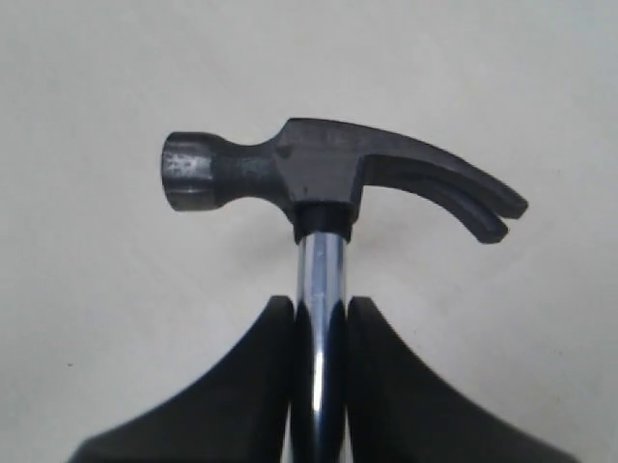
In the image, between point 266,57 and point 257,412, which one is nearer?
point 257,412

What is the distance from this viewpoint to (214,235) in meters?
0.207

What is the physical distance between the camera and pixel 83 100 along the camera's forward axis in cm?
24.3

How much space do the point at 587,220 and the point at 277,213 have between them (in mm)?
125

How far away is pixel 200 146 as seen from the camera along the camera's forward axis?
0.125 meters

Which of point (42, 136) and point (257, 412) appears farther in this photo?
point (42, 136)

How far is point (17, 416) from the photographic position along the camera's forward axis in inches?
7.49

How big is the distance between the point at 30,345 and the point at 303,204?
0.154 meters

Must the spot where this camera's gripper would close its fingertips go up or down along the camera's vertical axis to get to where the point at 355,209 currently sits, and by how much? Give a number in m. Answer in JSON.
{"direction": "up", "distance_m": 0.034}

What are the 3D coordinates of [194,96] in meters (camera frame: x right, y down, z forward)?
(-0.056, -0.057, 0.236)

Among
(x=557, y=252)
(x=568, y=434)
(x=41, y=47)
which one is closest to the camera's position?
(x=568, y=434)

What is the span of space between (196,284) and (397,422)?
148 millimetres

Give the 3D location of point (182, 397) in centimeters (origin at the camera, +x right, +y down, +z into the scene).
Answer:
(-1.8, 2.7, 7.0)

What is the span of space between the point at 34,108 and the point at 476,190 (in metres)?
0.225

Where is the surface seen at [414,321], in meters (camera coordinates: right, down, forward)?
(0.041, 0.043, 0.184)

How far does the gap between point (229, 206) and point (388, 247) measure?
0.236 feet

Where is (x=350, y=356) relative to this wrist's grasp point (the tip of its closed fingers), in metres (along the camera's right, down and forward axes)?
(0.007, -0.003, -0.020)

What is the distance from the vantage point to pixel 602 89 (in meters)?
0.209

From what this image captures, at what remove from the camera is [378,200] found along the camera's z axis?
0.204 metres

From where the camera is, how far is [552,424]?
16.6cm

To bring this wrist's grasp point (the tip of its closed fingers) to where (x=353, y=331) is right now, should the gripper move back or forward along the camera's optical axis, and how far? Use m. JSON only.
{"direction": "back", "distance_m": 0.022}

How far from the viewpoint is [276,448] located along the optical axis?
0.075m

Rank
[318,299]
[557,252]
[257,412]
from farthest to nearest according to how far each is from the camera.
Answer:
[557,252]
[318,299]
[257,412]

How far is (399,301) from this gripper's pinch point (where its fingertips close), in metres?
0.076

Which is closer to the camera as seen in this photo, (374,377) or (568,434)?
(374,377)

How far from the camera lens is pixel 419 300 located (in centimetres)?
18.7

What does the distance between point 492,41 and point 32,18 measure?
9.73 inches
